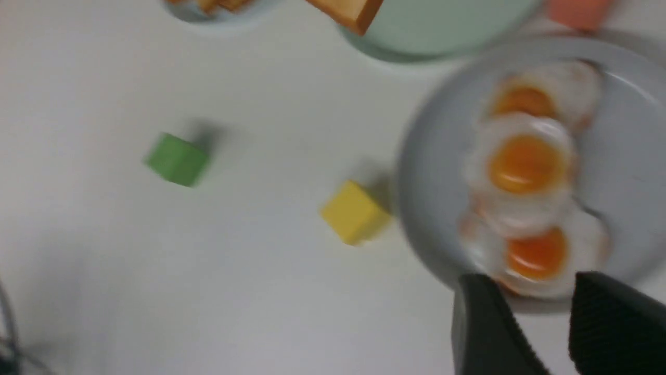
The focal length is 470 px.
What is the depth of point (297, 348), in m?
0.369
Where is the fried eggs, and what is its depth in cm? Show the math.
Location: (525, 166)
Edges: (508, 237), (528, 114)
Span in pixels = sqrt((528 - 508)^2 + (237 - 114)^2) = 125 px
Actual span: about 8.3 cm
Distance from the camera = focal length * actual span / span in pixels = 470 * 8.3 / 125 = 31.2 cm
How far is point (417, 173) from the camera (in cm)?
35.4
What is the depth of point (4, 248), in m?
0.536
